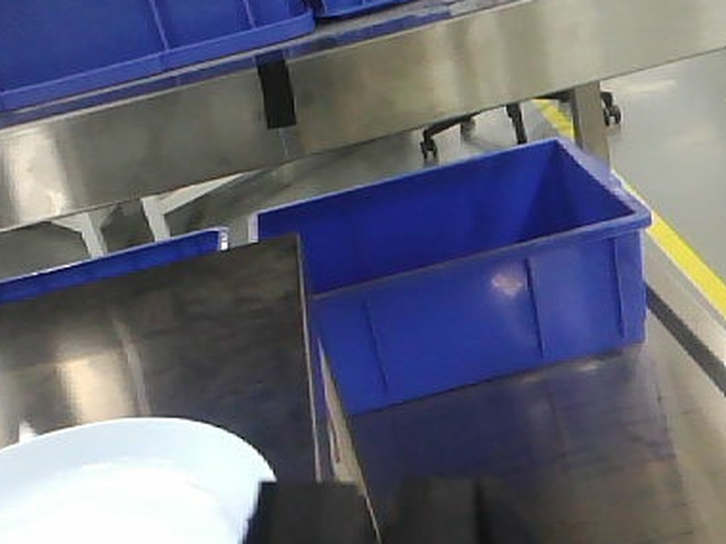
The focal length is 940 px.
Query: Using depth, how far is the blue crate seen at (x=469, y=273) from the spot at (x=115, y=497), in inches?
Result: ~30.0 inches
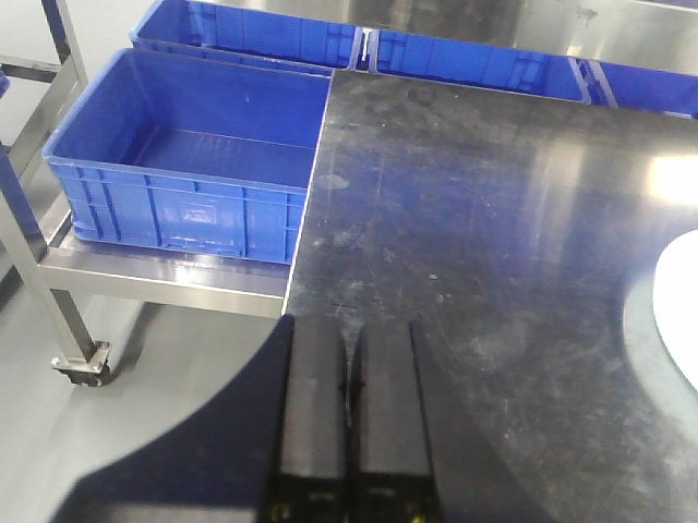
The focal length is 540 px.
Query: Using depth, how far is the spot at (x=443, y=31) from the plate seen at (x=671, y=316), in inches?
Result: ~11.8 inches
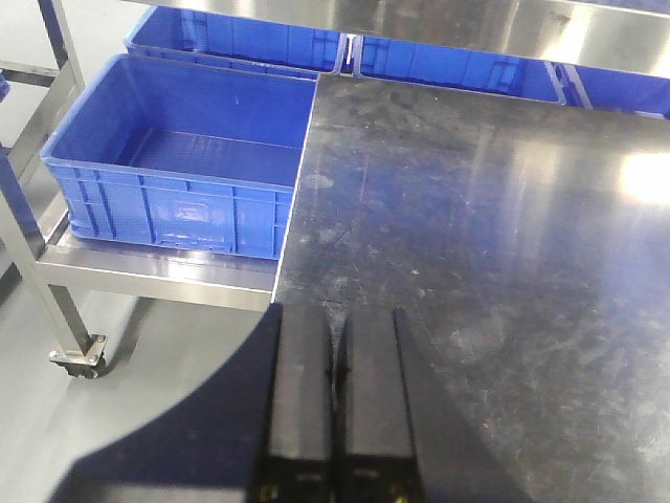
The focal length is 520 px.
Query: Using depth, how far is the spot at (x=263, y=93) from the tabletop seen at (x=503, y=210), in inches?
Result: ~27.7 inches
